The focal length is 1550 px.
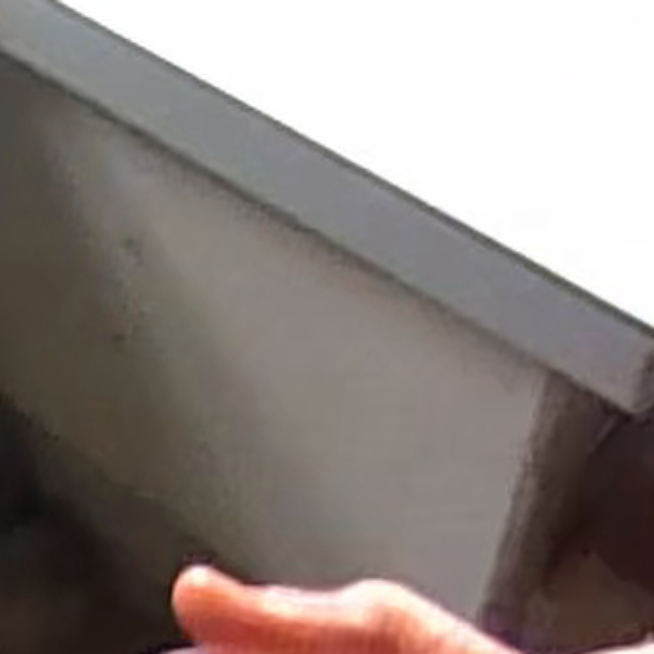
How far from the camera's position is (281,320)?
1.04 m

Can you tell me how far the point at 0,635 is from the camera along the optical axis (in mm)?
1422

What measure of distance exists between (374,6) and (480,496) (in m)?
0.34

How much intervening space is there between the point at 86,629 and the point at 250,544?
299mm

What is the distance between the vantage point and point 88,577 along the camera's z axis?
144.8 centimetres

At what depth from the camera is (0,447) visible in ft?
4.46

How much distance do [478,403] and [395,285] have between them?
0.297 ft

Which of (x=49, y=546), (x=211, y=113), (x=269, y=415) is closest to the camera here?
(x=211, y=113)

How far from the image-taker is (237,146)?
0.94m

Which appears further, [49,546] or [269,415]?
[49,546]

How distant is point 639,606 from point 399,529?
173mm

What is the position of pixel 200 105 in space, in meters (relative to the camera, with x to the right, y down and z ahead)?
(-0.077, -0.135, 0.938)

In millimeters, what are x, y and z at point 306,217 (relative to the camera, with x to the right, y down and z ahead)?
(-13, -67, 948)

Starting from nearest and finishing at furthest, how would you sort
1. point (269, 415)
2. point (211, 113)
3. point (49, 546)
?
point (211, 113) < point (269, 415) < point (49, 546)

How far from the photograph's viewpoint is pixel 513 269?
835 mm

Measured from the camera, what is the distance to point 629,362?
83.5cm

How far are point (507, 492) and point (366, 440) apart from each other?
12.3 cm

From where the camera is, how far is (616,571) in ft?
3.50

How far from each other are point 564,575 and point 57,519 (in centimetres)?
55.1

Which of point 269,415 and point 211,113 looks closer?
point 211,113

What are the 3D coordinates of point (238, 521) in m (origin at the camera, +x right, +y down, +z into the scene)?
(-0.069, 0.152, 1.216)

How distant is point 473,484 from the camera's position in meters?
1.02
